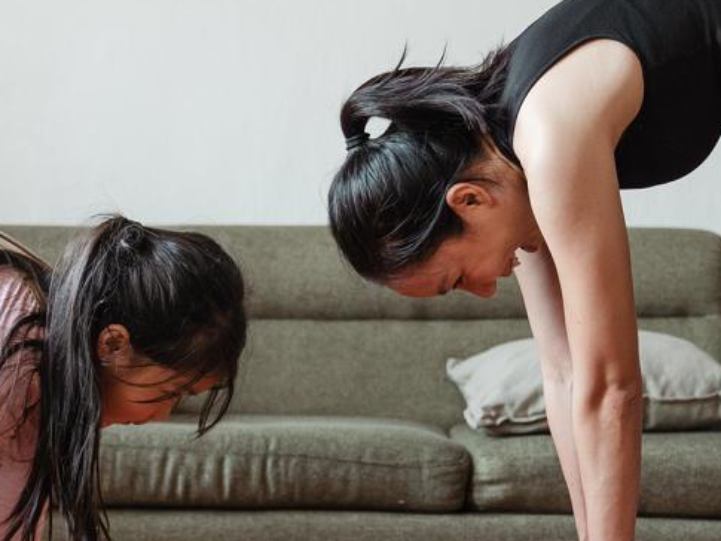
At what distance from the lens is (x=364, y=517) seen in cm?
222

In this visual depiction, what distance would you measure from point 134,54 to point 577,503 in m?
1.84

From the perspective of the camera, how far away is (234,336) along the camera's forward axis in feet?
4.34

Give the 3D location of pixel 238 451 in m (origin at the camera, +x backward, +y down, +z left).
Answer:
(-2.20, 0.28, 0.19)

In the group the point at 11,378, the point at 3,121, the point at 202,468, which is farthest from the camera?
the point at 3,121

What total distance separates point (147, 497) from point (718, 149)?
148cm

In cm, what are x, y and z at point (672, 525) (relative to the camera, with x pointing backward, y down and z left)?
(-224, 40, -49)

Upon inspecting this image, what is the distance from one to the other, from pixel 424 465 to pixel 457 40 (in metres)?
1.15

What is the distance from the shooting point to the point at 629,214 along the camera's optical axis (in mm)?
3073

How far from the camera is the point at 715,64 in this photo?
1.30 meters

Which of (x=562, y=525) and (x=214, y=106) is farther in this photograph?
(x=214, y=106)

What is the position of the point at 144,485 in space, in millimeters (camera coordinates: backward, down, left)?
(-2192, 340, 341)

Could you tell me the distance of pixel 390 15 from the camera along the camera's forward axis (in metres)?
3.03

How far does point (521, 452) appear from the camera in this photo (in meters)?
2.24

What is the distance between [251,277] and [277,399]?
0.26 metres

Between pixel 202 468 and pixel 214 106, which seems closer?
pixel 202 468

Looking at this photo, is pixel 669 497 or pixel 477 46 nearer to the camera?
pixel 669 497

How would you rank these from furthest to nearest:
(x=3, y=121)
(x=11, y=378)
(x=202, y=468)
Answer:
(x=3, y=121)
(x=202, y=468)
(x=11, y=378)

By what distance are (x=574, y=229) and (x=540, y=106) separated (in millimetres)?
113

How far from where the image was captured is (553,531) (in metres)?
2.22

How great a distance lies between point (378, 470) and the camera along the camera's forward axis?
2208 millimetres

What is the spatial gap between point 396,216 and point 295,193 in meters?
1.74

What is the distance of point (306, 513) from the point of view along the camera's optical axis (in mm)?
2224
